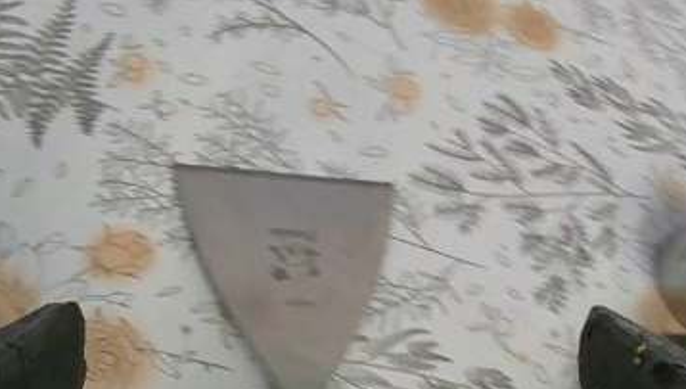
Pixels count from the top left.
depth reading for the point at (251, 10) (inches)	14.3
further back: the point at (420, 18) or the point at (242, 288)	point at (420, 18)
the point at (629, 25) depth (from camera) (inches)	17.2
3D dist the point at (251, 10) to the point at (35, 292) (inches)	6.1
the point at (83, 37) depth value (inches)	13.0
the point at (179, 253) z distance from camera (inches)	11.8
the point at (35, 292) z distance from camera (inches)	10.9
